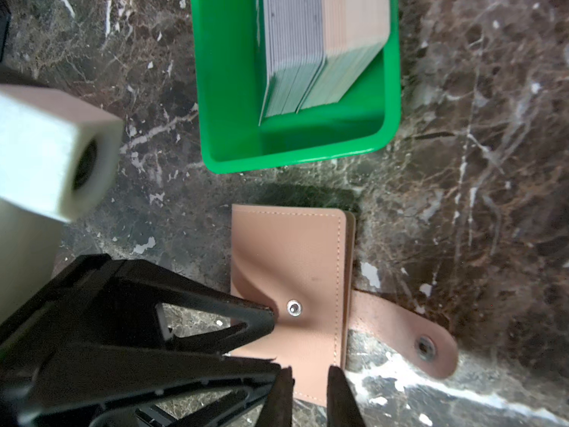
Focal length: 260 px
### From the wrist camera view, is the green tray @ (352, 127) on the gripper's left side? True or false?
False

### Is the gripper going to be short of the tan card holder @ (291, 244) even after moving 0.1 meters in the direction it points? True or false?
False

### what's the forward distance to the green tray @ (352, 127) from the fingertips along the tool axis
3.4 inches

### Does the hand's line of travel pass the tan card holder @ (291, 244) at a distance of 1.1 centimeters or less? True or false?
False

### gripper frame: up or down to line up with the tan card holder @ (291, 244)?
Up

